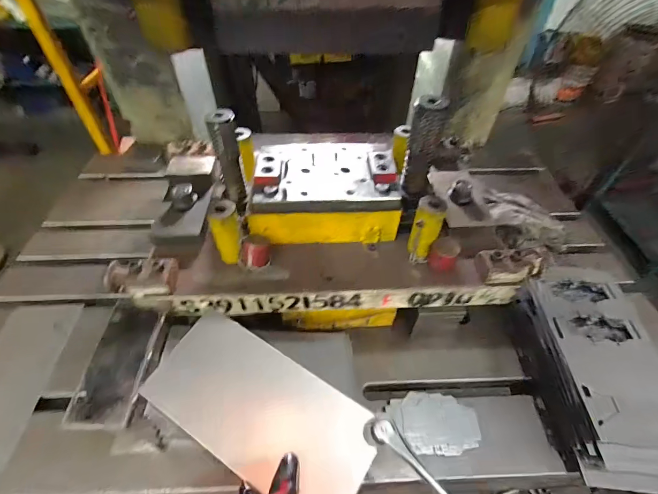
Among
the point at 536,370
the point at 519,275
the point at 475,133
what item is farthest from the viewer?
the point at 475,133

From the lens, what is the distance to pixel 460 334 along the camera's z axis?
59.1 cm

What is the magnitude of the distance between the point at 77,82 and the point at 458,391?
4.153 ft

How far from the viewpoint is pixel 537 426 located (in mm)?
499

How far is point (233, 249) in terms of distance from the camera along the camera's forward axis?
1.654ft

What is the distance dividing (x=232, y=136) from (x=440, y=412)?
1.651 ft

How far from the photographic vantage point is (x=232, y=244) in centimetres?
49.8

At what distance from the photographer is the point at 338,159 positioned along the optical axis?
57.0cm

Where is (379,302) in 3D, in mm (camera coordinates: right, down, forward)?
(76, 84, 513)

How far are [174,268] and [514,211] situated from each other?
0.68 m

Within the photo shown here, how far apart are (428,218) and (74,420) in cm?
49.8

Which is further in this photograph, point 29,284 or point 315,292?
point 29,284

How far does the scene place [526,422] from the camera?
0.50 metres

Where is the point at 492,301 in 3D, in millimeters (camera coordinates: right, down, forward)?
(257, 86, 529)

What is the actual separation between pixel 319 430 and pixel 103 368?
270 mm

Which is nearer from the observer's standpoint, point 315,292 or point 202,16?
point 202,16

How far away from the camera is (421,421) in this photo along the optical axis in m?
0.48

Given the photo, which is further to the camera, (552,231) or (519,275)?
(552,231)

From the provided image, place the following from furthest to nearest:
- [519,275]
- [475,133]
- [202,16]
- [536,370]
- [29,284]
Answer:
[475,133], [29,284], [536,370], [519,275], [202,16]

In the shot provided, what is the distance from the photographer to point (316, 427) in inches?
15.02

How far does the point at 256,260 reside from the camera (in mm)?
501

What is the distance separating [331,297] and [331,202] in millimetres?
142

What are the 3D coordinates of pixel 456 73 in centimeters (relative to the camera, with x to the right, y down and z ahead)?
(32.8, -44.4, 86.5)
